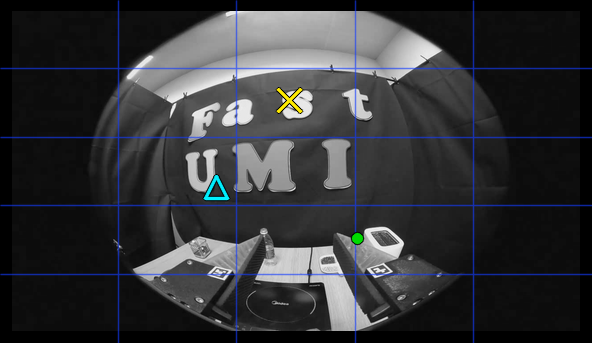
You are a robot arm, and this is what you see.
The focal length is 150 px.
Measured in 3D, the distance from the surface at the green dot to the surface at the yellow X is 103.3 cm.
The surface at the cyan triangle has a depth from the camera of 74.7 cm.
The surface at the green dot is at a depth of 71.4 cm.
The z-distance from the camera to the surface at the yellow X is 75.8 cm.
